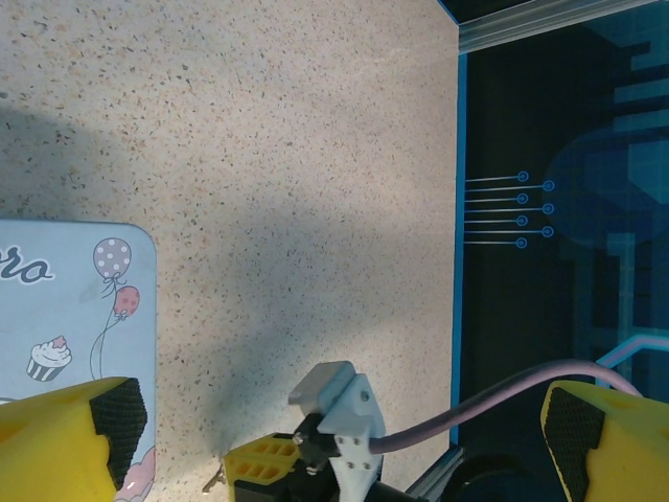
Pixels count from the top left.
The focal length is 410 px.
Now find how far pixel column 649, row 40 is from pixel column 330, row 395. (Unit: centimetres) As the crow flies, pixel column 330, row 395 to pixel column 649, row 40 is 68.3 cm.
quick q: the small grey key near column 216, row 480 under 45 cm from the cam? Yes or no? yes
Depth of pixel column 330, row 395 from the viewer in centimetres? The scene depth at pixel column 330, row 395 is 21.7 cm.
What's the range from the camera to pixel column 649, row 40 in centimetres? From the lens, pixel column 649, row 40 is about 57.1 cm away.
